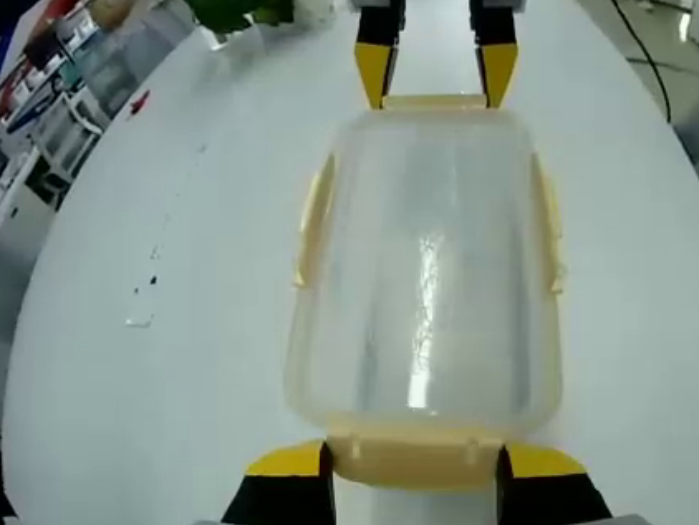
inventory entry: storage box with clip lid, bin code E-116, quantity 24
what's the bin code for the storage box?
E-116
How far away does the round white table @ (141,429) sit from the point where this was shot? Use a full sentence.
As far as I can tell, the round white table @ (141,429) is 29.1 centimeters from the camera.
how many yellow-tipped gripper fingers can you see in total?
four
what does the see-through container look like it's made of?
plastic
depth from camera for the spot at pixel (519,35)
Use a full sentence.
Relative to the camera, the spot at pixel (519,35) sits at a depth of 39.4 centimeters.
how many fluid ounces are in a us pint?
16 fluid ounces
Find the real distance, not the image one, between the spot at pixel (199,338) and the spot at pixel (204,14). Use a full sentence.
In the real scene, the spot at pixel (199,338) and the spot at pixel (204,14) are separated by 56.9 centimeters, point to point.
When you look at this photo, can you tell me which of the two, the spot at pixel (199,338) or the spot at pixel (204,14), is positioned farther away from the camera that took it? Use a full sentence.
Ranking the spot at pixel (199,338) and the spot at pixel (204,14) by depth, the farther comes out as the spot at pixel (204,14).
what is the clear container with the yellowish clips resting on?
a white table
